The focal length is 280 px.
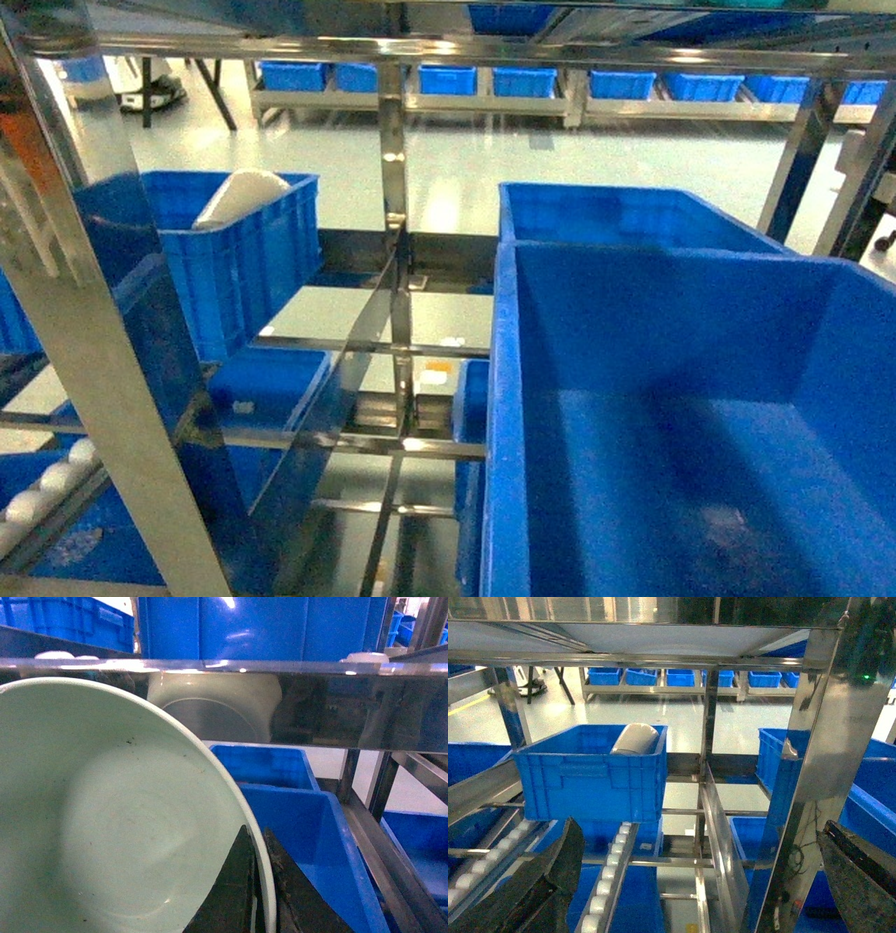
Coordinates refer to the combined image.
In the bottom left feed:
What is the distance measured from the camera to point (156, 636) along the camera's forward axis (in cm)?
53.5

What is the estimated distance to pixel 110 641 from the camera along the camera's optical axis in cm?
72.5

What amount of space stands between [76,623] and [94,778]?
64.1cm

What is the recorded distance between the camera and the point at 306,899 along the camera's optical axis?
0.067 metres

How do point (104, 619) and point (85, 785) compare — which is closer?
point (85, 785)

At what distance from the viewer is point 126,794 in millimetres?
114

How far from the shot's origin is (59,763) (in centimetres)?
11.3

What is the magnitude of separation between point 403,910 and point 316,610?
55.9cm

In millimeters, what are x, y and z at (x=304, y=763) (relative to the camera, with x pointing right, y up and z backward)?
(222, 23, -839)

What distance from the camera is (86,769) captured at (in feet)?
0.376

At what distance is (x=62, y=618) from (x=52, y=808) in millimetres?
610

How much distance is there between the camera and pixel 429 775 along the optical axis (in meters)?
0.633

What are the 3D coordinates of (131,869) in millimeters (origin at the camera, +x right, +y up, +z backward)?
(-41, -41, -118)

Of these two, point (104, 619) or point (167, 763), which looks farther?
point (104, 619)

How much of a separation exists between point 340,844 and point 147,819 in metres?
0.350

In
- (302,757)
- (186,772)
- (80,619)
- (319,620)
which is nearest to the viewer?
(186,772)

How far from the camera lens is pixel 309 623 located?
0.476 meters
